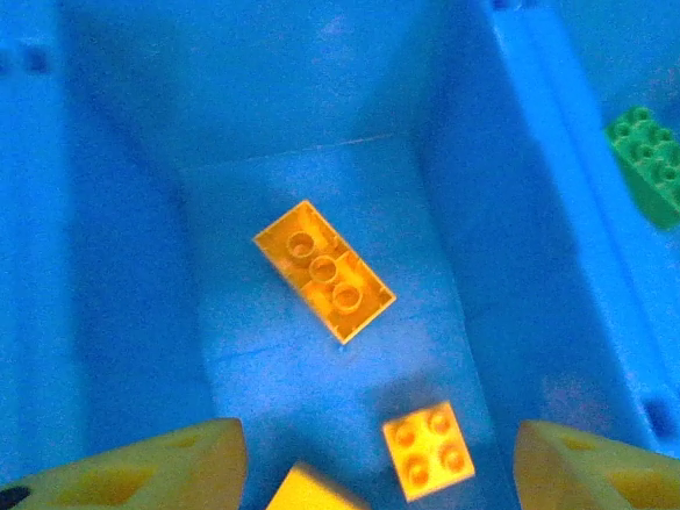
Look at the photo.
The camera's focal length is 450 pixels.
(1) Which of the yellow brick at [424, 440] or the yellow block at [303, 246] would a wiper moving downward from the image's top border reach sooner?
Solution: The yellow block.
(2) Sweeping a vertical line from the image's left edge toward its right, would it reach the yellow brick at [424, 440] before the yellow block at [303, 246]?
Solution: No.
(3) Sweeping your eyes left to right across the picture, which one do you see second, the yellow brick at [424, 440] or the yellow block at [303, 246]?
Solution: The yellow brick.
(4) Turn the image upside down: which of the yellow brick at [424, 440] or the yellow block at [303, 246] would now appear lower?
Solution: The yellow block.
